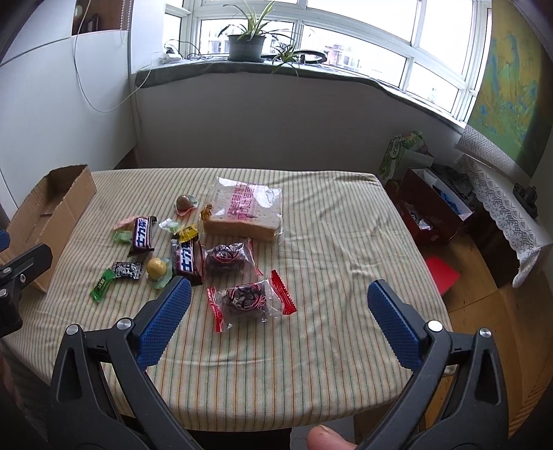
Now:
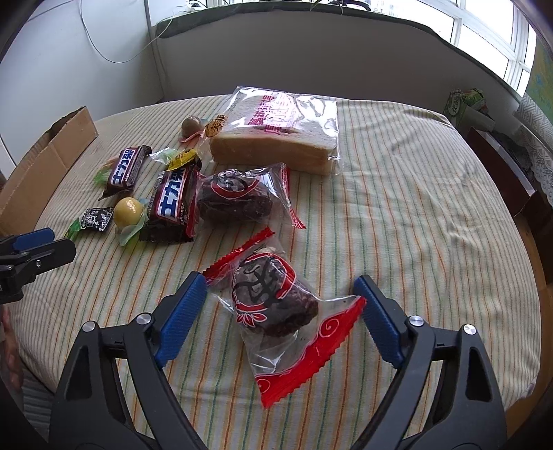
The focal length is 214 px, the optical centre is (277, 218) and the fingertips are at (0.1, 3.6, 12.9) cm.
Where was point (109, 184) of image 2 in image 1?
[134, 246]
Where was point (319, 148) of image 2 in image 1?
[269, 228]
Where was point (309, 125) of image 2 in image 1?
[263, 211]
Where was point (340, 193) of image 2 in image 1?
[282, 253]
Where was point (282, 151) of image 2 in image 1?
[247, 229]
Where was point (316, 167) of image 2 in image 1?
[268, 238]
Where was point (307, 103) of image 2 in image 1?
[262, 193]
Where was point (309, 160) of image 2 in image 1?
[263, 234]
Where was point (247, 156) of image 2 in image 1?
[226, 230]
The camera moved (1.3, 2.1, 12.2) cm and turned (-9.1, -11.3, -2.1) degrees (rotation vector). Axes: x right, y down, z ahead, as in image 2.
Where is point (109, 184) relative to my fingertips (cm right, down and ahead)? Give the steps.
Same point in image 1: (134, 246)
Lens distortion: too large to triangulate
Depth ≈ 14.7 cm
Right of the camera ≈ -15.3 cm
Down from the camera ≈ -3.1 cm
Offset = (right, down, depth) − fingertips = (-15.3, -3.1, 14.7) − (0.1, 3.6, 12.9) = (-15.4, -6.7, 1.8) cm
Would the fingertips close on that exact spot? no
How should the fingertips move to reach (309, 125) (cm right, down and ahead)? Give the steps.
Same point in image 1: (263, 211)
Lens distortion: too large to triangulate
Depth ≈ 15.8 cm
Right of the camera ≈ 2.5 cm
Down from the camera ≈ -7.4 cm
Offset = (right, down, depth) − fingertips = (2.5, -7.4, 15.8) − (0.1, 3.6, 12.9) = (2.4, -11.0, 2.9) cm
Would the fingertips close on that exact spot? no
